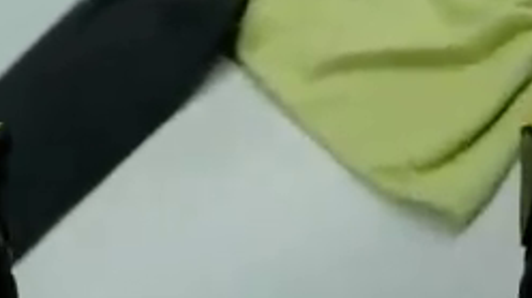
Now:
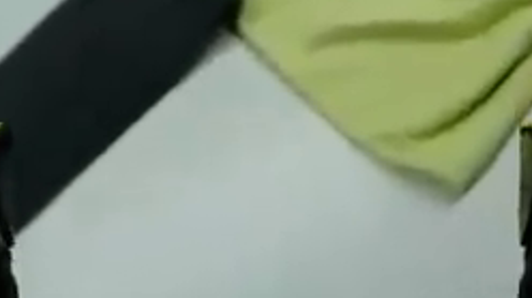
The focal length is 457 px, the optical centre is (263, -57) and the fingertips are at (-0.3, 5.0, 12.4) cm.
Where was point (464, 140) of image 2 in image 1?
[467, 171]
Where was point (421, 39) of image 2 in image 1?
[422, 66]
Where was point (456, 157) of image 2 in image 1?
[459, 189]
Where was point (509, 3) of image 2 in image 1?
[510, 27]
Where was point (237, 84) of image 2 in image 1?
[236, 113]
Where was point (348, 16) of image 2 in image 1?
[348, 43]
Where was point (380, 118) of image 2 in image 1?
[382, 149]
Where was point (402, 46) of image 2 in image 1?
[402, 73]
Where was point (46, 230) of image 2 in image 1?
[47, 252]
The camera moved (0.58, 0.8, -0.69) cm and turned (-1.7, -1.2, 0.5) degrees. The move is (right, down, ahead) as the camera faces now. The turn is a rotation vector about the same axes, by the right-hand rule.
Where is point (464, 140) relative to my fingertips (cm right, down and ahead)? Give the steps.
In image 1: (467, 171)
Lens distortion: too large to triangulate
Estimated depth ≈ 22.1 cm
Right of the camera ≈ 11.3 cm
Down from the camera ≈ 11.0 cm
From the fingertips = (right, down, depth) - fingertips = (11.3, 11.0, 22.1) - (-0.3, 5.0, 12.4) = (11.6, 6.0, 9.7) cm
Between the fingers? no
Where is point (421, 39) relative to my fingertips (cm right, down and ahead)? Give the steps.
In image 1: (422, 66)
Lens distortion: too large to triangulate
Estimated depth ≈ 29.4 cm
Right of the camera ≈ 10.8 cm
Down from the camera ≈ 6.5 cm
From the fingertips = (right, down, depth) - fingertips = (10.8, 6.5, 29.4) - (-0.3, 5.0, 12.4) = (11.1, 1.5, 17.0) cm
Between the fingers? no
